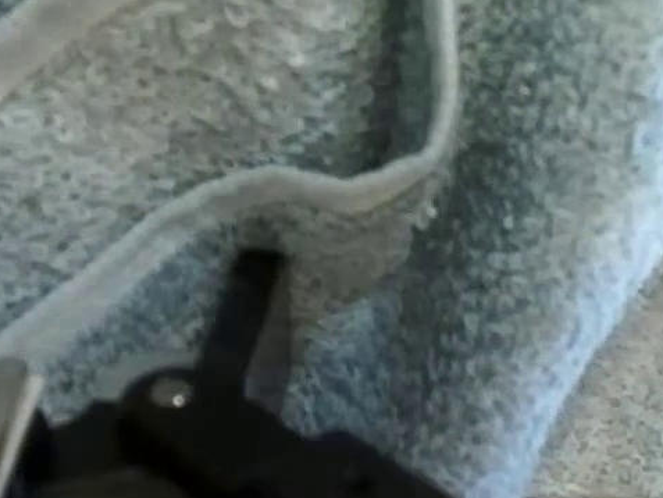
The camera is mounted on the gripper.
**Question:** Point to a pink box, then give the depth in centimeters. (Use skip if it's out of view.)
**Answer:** skip

